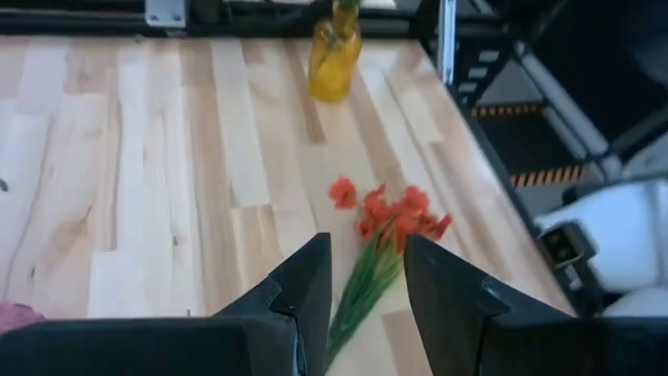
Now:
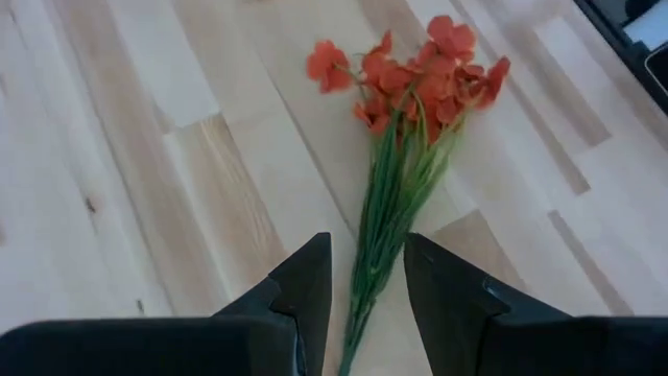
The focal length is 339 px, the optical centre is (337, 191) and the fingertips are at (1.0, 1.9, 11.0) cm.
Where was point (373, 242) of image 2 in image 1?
[348, 308]
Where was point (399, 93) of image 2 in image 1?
[382, 220]
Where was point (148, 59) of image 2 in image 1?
[235, 161]
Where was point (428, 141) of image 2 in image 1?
[395, 252]
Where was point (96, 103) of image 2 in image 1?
[196, 179]
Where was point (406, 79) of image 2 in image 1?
[388, 213]
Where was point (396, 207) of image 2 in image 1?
[367, 289]
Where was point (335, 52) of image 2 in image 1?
[350, 186]
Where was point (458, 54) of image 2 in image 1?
[421, 207]
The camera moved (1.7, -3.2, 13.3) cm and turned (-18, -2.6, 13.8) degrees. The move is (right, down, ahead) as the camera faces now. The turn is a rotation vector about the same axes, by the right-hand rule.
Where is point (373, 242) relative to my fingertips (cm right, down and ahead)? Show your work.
Match in image 1: (348, 308)
Lens distortion: small
Without the rotation = (348, 308) rotated by (18, 2.6, -13.8) degrees = (376, 191)
Parallax in y = 191 − 242 = -51 px
Pixels from centre = 191 − 191 = 0 px
Depth = (focal length × move down − pixels from centre × move ahead) ÷ parallax = (339 × (-3.2) − 0 × 13.3) ÷ (-51) = (-1084.8 − 0) ÷ (-51) = -1084.8 ÷ (-51) = 21.3 cm
Right of the camera = (x − centre x) × depth ÷ focal length = (373 − 337) × 21.3 ÷ 339 = 2.3 cm
Down from the camera = (y − centre y) × depth ÷ focal length = (242 − 191) × 21.3 ÷ 339 = 3.2 cm
From the fingertips = (right, down, depth) − fingertips = (2.3, 3.2, 21.3) − (1.0, 1.9, 11.0) = (1.3, 1.3, 10.3) cm
Would the fingertips close on that exact spot? no
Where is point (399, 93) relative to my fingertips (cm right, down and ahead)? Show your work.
Match in image 1: (382, 220)
Lens distortion: small
Without the rotation = (382, 220) rotated by (18, 2.6, -13.8) degrees = (392, 99)
Parallax in x = 392 − 399 = -7 px, too small to triangulate
Depth by eye ≈ 21.6 cm
Right of the camera = (x − centre x) × depth ÷ focal length = (399 − 337) × 21.6 ÷ 339 = 4.0 cm
Down from the camera = (y − centre y) × depth ÷ focal length = (93 − 191) × 21.6 ÷ 339 = -6.2 cm
From the fingertips = (right, down, depth) − fingertips = (4.0, -6.2, 21.6) − (1.0, 1.9, 11.0) = (3.0, -8.1, 10.6) cm
Would the fingertips close on that exact spot? no
